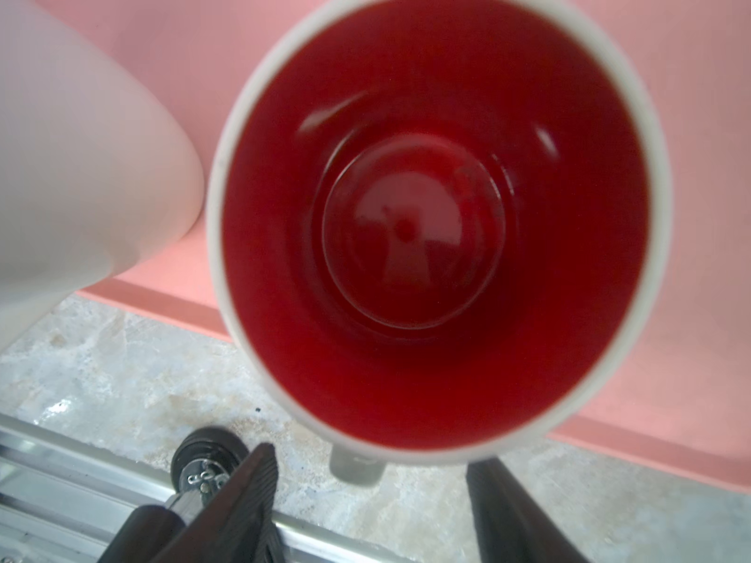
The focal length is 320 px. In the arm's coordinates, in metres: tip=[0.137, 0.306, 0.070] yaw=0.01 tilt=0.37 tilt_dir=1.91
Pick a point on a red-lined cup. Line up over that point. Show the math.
Red-lined cup: pixel (472, 264)
Spot straight below the gripper: (382, 378)
Offset right in the image ≈ 0.037 m
Offset up in the image ≈ 0.053 m
Image right, in the arm's axes = (cos(yaw), sin(yaw)) = (cos(0.01), sin(0.01)) = (1.000, 0.010)
Image up, in the arm's axes = (-sin(yaw), cos(yaw)) = (-0.010, 1.000)
Move = offset right · image right + offset up · image up = 0.037 · (1.000, 0.010) + 0.053 · (-0.010, 1.000) = (0.036, 0.053) m
Target = tip + move = (0.137, 0.306) + (0.036, 0.053) = (0.173, 0.359) m
Length of the move = √(0.036² + 0.053²) = 0.064 m
Lined up already (within 0.02 m)? 0.064 ≥ 0.02, so no
